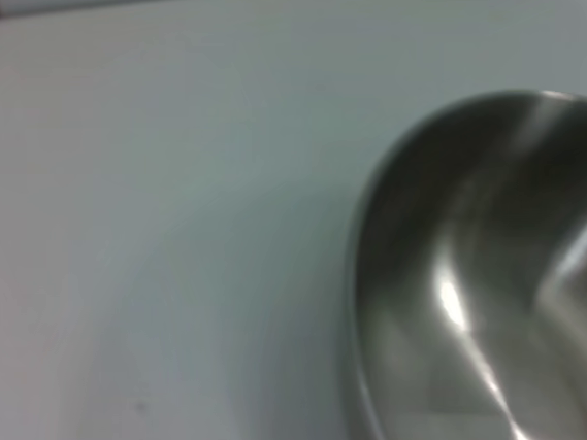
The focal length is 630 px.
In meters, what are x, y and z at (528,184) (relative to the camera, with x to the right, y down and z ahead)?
(0.103, -0.015, 0.280)

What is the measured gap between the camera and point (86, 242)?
0.881 feet

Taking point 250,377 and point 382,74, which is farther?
point 382,74

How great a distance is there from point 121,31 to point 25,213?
0.387 feet

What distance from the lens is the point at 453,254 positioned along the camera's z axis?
0.945 ft

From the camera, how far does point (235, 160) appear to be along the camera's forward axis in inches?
12.24

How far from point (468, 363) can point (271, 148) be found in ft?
0.457

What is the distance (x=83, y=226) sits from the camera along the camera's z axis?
27.2 centimetres

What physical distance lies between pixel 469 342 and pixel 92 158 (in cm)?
19.0

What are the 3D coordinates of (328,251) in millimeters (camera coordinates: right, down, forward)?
(17, 15, 299)

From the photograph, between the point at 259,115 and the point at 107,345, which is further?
the point at 259,115

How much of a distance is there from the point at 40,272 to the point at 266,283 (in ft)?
0.311

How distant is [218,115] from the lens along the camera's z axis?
322 millimetres

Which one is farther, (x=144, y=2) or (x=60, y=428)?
(x=144, y=2)

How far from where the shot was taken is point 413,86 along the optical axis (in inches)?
14.63

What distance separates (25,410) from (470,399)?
17.8 centimetres

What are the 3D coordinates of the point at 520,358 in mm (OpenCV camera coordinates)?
(101, 62, 284)

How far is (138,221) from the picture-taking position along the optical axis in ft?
0.919

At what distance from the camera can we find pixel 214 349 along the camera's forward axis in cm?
26.0

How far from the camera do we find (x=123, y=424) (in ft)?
0.775

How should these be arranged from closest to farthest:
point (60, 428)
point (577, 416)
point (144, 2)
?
point (60, 428)
point (577, 416)
point (144, 2)

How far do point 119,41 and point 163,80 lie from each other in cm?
3.2

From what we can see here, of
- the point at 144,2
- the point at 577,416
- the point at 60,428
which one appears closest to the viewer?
the point at 60,428
